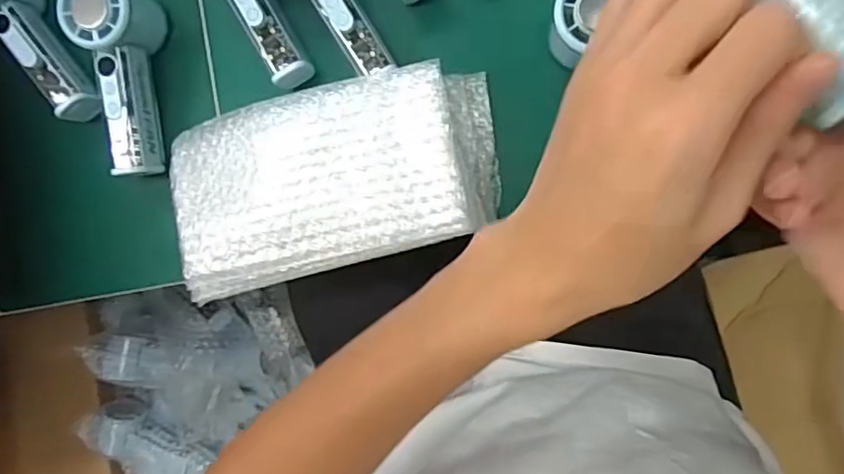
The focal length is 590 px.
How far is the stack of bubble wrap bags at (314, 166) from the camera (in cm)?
44.8
